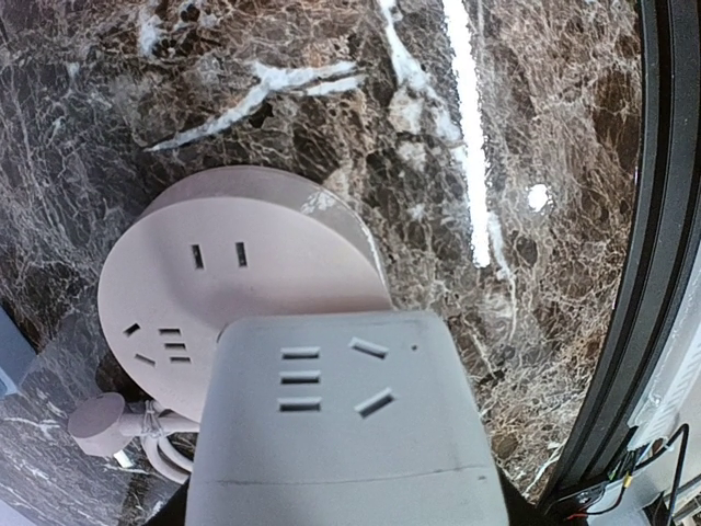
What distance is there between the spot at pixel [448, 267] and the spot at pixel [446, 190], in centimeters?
roughly 3.1cm

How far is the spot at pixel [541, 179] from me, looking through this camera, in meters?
roughly 0.120m

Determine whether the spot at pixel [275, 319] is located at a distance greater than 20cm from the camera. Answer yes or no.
no

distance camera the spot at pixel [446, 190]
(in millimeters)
roughly 122mm

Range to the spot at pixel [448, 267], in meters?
roughly 0.138m

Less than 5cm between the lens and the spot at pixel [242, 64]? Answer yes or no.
no

